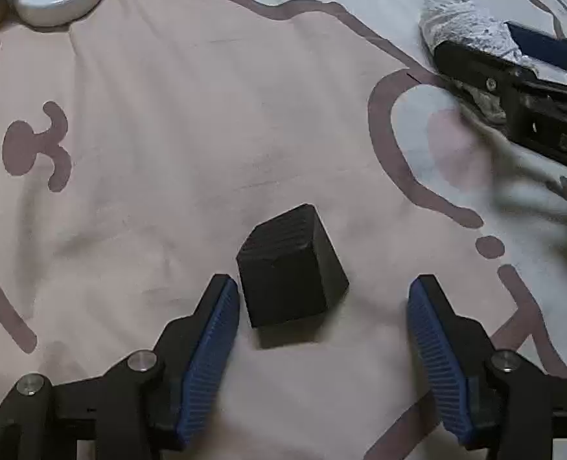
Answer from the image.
* **sensor-to-surface at <202, 311> distance:** 10.2 centimetres
* **greater camera distance (the surface at <472, 346>, the surface at <118, 212>):** the surface at <118, 212>
* **spatial distance the surface at <164, 41> to the surface at <472, 346>:** 15.9 centimetres
* **the surface at <164, 41> depth value:** 15.1 centimetres
